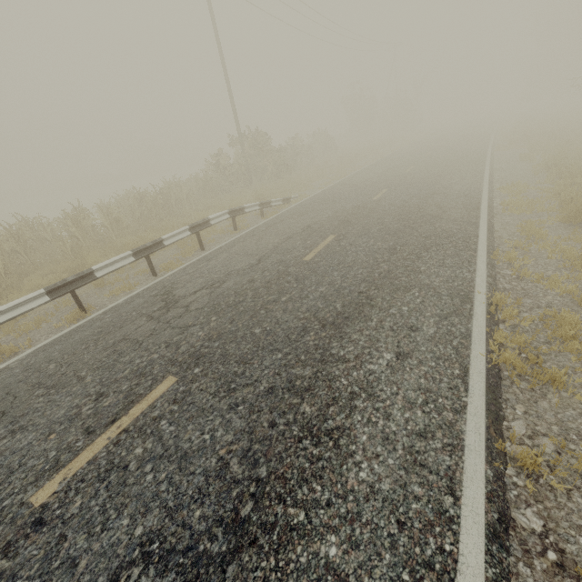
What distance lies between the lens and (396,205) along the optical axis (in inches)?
398

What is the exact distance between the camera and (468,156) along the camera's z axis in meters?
17.1

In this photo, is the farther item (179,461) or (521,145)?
(521,145)

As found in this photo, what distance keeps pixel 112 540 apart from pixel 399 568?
2.33m

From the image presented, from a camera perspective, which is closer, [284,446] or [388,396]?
[284,446]

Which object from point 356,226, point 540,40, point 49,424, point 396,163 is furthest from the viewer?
point 540,40

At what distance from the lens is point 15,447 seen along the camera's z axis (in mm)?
3469

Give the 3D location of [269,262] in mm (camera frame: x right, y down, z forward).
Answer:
(-539, -723, 7344)

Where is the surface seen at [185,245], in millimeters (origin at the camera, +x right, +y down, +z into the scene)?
(-3770, -1616, 10445)

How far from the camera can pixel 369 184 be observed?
1417cm

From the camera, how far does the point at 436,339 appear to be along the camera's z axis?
4.12 meters

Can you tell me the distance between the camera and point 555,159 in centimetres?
1204

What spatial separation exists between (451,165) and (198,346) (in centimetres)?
1660

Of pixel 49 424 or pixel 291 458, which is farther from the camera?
pixel 49 424

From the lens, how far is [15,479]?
3.09 meters

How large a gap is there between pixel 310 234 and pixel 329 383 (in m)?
5.90

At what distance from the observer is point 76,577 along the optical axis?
2277 mm

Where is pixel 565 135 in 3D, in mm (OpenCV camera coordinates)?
(17180, -9716, 18234)

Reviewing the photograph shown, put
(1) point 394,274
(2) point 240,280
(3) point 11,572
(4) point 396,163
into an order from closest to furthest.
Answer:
(3) point 11,572
(1) point 394,274
(2) point 240,280
(4) point 396,163

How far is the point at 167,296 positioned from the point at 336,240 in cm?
453
